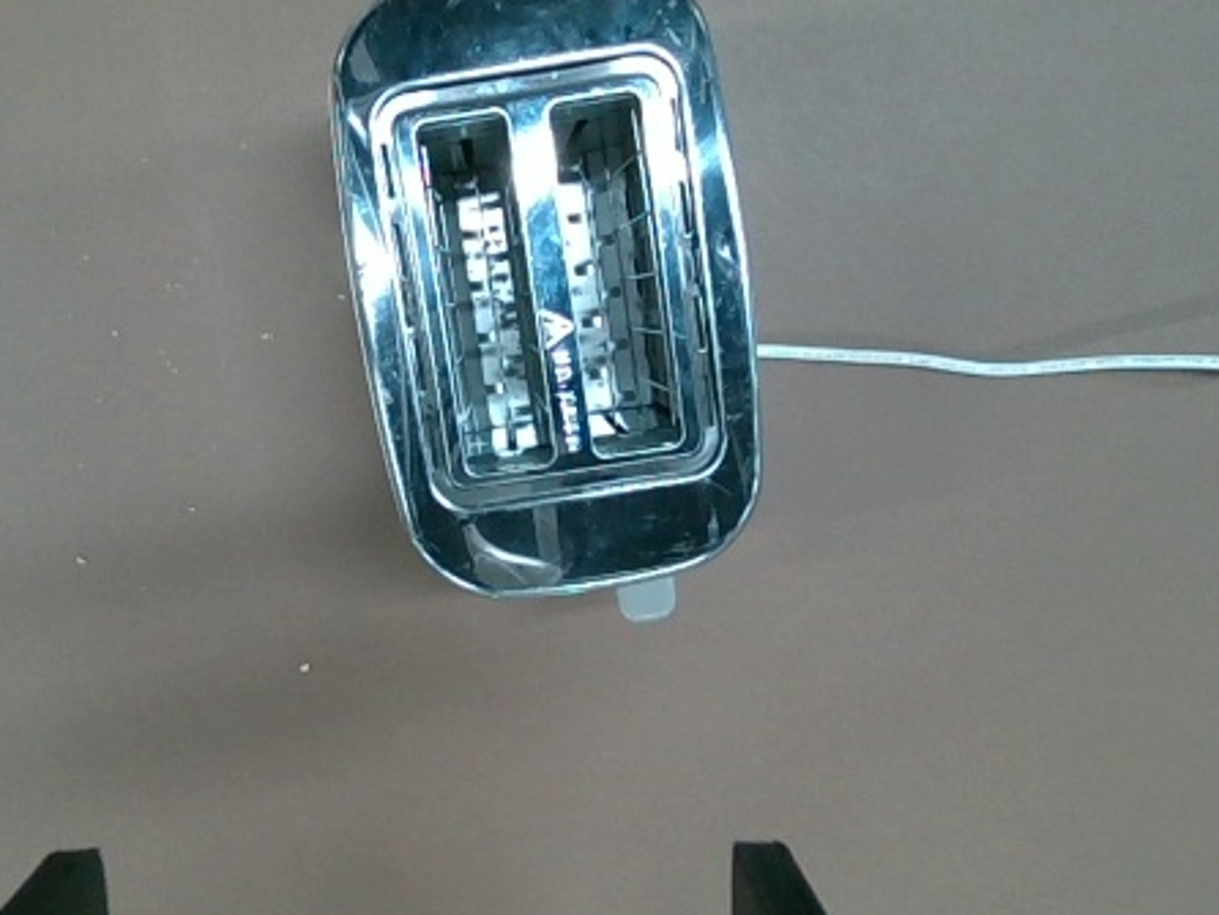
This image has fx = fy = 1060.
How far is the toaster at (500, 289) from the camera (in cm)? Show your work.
Physical size ≈ 15.3 cm
Opposite edges: (355, 310), (742, 255)
Size in the image = √((742 - 355)² + (310 - 255)²) = 391 px
Distance from the camera = focal length · physical size / size in the image = 1060 · 15.3 / 391 = 41.5 cm
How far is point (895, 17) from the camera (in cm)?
56.3
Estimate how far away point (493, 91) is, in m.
0.40
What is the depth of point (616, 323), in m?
0.46
